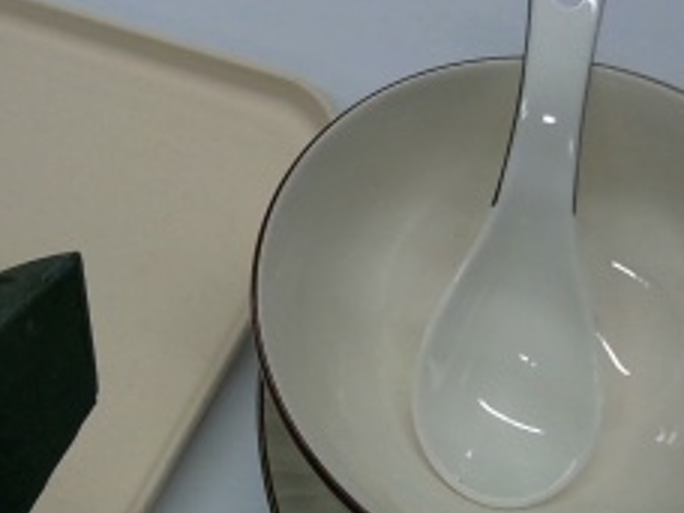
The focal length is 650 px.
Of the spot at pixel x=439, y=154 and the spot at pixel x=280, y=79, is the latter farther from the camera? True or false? True.
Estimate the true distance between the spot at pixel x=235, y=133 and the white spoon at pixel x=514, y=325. 12.4 cm.
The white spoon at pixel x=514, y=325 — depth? 15.8 cm.
